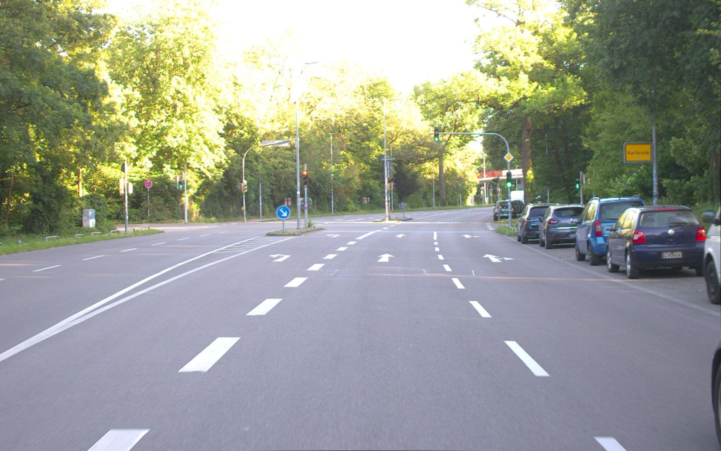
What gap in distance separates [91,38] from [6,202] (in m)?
11.6

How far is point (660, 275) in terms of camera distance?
2706cm

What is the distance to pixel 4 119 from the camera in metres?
53.0

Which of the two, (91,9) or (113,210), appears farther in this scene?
(113,210)

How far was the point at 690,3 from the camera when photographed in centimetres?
4085

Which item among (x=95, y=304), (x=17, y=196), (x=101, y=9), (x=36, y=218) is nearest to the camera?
(x=95, y=304)

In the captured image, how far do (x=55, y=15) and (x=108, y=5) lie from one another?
21.5 ft

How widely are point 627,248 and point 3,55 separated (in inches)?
1012

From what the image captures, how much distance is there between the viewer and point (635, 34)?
41.3 metres

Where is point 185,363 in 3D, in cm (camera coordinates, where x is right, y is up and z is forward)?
(-166, -136, 1239)

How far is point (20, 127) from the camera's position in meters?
46.3

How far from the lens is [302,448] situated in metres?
8.09

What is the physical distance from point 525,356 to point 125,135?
172 ft

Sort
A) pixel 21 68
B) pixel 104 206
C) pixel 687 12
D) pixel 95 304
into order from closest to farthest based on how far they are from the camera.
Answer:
pixel 95 304 < pixel 687 12 < pixel 21 68 < pixel 104 206

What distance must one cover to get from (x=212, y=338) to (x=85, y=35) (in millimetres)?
44252

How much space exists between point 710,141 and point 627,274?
23036 millimetres

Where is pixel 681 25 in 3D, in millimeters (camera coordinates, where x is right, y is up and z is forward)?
(10375, 6209, 41249)

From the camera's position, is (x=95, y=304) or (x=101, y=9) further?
(x=101, y=9)

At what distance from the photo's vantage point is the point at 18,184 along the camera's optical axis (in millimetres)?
62960

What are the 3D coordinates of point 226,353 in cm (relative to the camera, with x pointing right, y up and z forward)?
(-135, -135, 1320)

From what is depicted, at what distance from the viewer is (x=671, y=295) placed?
21.4 meters

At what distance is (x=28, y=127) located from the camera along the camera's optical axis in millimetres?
46459

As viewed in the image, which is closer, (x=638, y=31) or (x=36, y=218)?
(x=638, y=31)
